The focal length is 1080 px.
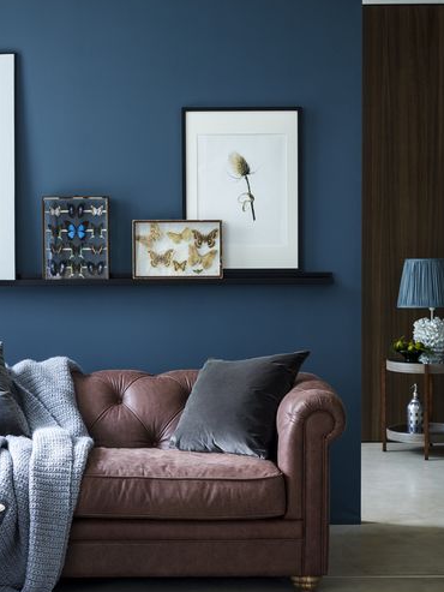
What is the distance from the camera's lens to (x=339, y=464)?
536cm

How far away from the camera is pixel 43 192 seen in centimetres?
540

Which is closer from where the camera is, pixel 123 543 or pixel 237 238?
pixel 123 543

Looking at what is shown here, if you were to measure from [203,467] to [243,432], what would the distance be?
33 centimetres

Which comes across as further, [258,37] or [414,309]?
[414,309]

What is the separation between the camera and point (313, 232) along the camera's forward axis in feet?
17.8

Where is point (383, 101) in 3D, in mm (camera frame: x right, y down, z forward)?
(1137, -1372, 7675)

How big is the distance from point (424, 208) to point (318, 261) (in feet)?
8.22

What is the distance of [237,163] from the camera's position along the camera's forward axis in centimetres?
542

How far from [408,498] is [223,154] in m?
2.09

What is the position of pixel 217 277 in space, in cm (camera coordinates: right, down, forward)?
(-2, -9, 538)

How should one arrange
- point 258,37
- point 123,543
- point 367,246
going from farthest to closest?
point 367,246 → point 258,37 → point 123,543

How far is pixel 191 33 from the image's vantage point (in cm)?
539

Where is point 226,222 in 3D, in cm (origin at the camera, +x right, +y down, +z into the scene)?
(2, -37, 543)

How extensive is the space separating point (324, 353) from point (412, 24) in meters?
3.24

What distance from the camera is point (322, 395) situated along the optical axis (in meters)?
4.13

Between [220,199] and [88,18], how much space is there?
1118mm

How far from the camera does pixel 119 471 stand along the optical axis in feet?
13.3

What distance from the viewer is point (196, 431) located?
4486 millimetres

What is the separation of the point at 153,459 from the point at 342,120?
2145 millimetres

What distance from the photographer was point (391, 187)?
7695 mm

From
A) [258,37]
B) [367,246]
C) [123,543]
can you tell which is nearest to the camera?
[123,543]
